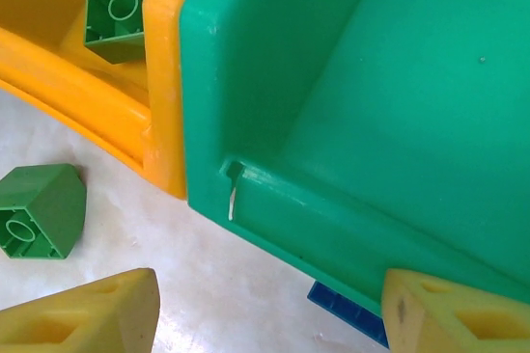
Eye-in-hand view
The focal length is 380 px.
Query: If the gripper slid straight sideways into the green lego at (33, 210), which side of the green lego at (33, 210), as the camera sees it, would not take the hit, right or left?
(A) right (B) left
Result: (B) left
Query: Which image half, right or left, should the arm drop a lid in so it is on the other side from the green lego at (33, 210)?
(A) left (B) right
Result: (B) right
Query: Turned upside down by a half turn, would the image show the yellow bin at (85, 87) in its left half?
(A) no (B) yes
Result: (A) no
